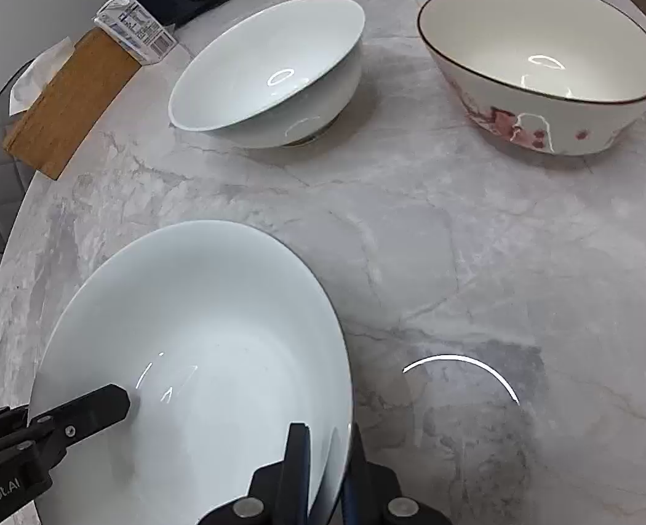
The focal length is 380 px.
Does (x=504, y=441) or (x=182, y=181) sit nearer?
(x=504, y=441)

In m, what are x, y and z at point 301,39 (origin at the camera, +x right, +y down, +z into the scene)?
(-0.013, -0.144, 0.211)

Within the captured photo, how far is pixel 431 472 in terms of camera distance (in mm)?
126

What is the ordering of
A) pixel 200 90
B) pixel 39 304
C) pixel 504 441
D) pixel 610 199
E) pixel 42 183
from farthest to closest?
pixel 42 183
pixel 39 304
pixel 200 90
pixel 610 199
pixel 504 441

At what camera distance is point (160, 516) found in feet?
0.45

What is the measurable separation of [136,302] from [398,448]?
137mm

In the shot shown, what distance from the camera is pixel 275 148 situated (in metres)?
0.23

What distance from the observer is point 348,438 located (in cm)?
9.0

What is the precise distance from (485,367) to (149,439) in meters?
0.16

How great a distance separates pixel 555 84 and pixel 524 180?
0.09 m

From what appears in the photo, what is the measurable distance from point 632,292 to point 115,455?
256 mm

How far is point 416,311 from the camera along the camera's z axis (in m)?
0.16

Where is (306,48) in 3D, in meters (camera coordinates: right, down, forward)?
(-0.010, -0.137, 0.213)

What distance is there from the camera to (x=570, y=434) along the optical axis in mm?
112

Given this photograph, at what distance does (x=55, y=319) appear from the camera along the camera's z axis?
27.2 centimetres

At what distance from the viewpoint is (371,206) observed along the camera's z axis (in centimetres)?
18.8

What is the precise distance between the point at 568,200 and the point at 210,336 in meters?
0.18

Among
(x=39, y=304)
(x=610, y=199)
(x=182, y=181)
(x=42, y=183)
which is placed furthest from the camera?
(x=42, y=183)

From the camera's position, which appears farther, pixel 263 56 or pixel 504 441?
pixel 263 56

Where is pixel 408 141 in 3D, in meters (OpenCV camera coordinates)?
(0.046, -0.067, 0.197)

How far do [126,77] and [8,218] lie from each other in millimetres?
493

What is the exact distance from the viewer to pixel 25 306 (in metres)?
0.32

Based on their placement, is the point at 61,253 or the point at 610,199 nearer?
the point at 610,199
